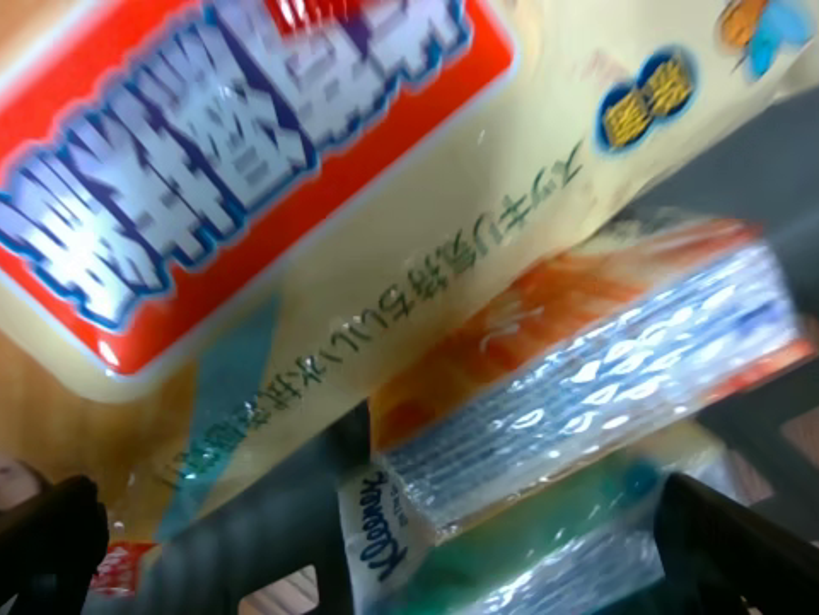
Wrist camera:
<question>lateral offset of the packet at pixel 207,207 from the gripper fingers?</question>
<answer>Left 2.7 cm</answer>
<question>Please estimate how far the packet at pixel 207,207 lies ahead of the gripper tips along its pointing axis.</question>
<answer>1.6 cm</answer>
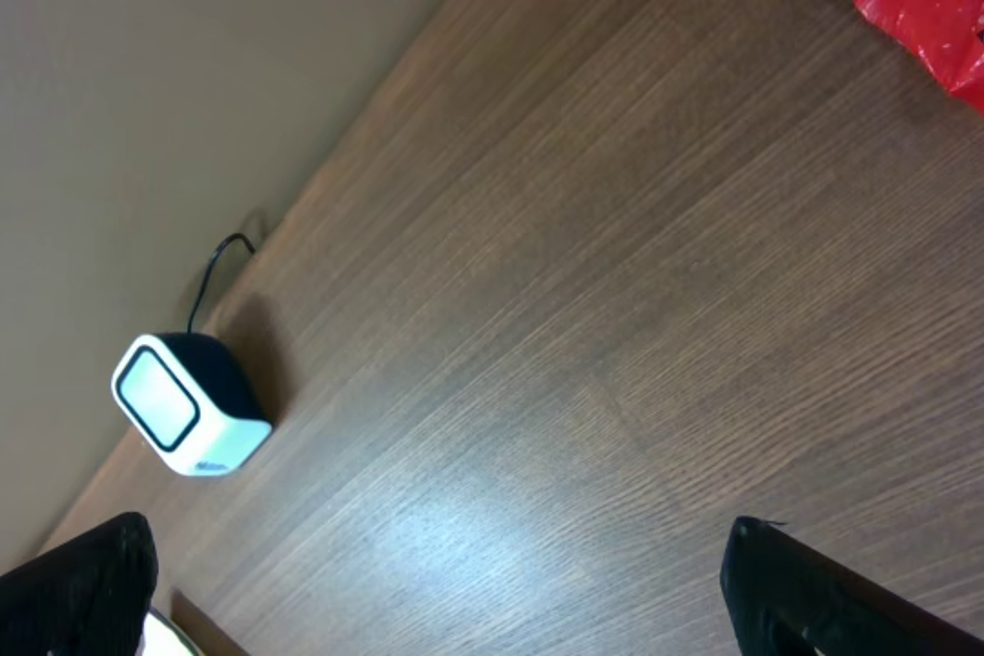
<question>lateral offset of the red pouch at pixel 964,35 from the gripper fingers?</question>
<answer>Right 22.9 cm</answer>
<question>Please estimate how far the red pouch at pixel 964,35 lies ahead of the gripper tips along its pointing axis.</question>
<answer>21.7 cm</answer>
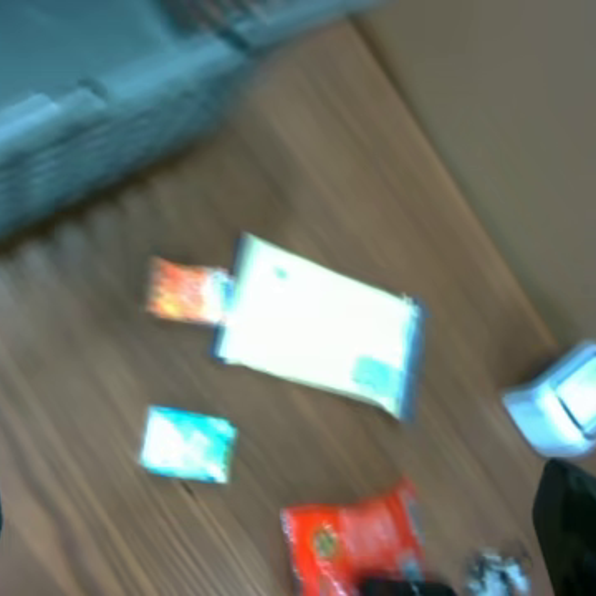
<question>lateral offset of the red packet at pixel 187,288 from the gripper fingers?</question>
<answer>Left 7.7 cm</answer>
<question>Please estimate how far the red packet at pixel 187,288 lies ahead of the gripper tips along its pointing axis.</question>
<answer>39.5 cm</answer>
